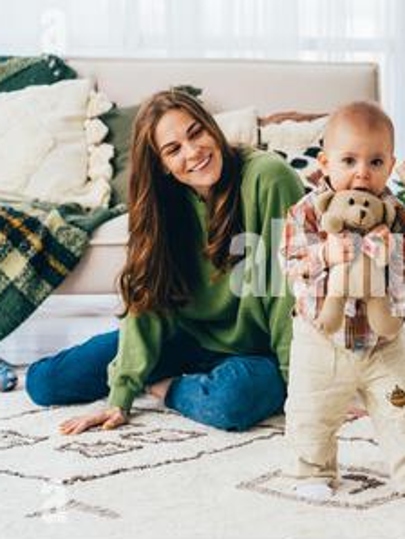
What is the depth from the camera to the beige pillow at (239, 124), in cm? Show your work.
Edges: (213, 116), (258, 116)
Actual size across the line of sight: about 13.7 cm
Size in pixels = 258 - 213 = 45 px
Focal length: about 950 px
Distance = focal length * actual size / size in pixels = 950 * 13.7 / 45 = 289.2 cm
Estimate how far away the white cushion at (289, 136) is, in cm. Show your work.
Edges: (260, 138), (323, 132)
Actual size across the line of sight: about 19.4 cm
Size in pixels = sqrt((323 - 260)^2 + (138 - 132)^2) = 63 px
Distance = focal length * actual size / size in pixels = 950 * 19.4 / 63 = 292.5 cm
